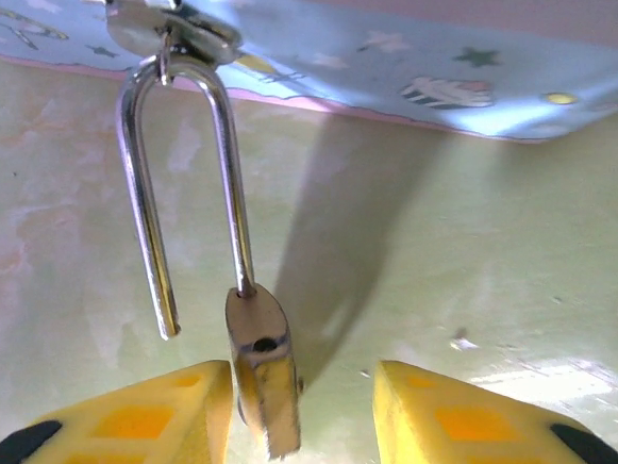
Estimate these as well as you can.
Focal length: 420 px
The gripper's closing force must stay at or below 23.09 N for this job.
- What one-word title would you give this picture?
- Unlocked
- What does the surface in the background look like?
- It is a smooth, pale greenish surface with pinkish marbled patches and a bright reflection.
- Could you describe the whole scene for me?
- An open padlock with a long silver shackle hangs from a metal clasp on a light blue object printed with stars and other little drawings. Two yellow gripper fingers with orange patches reach in from the bottom, one on each side. Behind them is a pale, marbled surface with a soft shadow across it.
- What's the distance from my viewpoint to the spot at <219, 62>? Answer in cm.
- 7.5 cm
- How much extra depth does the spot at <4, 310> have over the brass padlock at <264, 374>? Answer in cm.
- 3.7 cm
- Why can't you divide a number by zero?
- Because no number multiplied by zero gives back a nonzero number, and for zero itself any number would work, so there is no single sensible answer.
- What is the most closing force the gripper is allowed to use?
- The gripper may use at most 23.09 N of closing force.
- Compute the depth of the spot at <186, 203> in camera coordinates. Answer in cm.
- 11.6 cm
